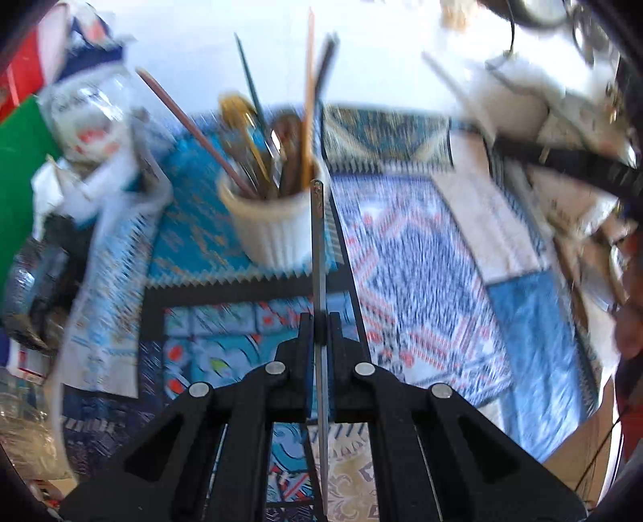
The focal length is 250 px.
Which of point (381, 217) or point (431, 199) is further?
point (431, 199)

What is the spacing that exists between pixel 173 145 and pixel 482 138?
21.94 inches

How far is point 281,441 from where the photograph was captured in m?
0.16

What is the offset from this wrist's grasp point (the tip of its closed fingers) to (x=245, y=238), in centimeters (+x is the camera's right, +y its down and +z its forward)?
(-6.5, -5.3, 7.3)

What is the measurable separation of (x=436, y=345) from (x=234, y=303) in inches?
8.01

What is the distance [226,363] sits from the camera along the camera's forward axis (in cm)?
19.4

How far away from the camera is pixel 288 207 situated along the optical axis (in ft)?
0.56

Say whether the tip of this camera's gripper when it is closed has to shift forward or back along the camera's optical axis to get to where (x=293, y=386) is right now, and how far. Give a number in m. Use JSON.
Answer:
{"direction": "back", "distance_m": 0.058}

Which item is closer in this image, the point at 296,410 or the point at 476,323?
the point at 296,410

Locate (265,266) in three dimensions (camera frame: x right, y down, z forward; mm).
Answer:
(-56, 7, 239)

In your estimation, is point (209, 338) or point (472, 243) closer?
point (209, 338)

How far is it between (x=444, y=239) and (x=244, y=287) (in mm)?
245

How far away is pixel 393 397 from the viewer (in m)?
0.07

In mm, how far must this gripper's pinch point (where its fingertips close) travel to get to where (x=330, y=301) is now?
104

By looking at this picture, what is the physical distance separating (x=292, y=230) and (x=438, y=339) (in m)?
0.18

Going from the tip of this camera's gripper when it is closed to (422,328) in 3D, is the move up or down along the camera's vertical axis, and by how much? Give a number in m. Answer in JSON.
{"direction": "down", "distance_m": 0.035}

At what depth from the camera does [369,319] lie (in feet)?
0.75

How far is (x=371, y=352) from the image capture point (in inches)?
8.31

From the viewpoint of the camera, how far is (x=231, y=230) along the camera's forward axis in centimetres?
26.9

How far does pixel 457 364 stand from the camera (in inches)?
8.14

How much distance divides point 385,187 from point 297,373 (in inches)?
11.93

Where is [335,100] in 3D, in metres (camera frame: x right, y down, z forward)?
(0.021, -0.247, 0.325)

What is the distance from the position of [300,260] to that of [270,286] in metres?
0.04

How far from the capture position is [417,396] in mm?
68

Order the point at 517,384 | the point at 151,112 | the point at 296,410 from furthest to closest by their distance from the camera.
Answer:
1. the point at 151,112
2. the point at 517,384
3. the point at 296,410

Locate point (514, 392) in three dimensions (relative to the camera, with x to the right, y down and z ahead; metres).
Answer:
(0.220, 0.153, 0.186)

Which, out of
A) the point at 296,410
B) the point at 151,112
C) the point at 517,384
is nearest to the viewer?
the point at 296,410
